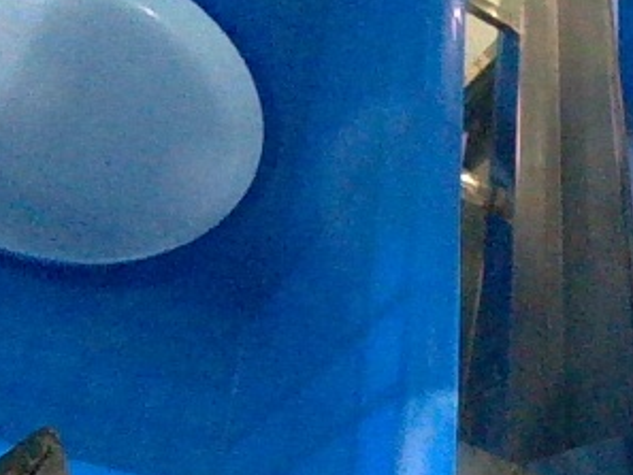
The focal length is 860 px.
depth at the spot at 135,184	40.4cm
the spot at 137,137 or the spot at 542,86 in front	The spot at 137,137
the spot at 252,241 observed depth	41.5cm
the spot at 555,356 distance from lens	49.3cm
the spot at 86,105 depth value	42.0cm
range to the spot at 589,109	62.3cm
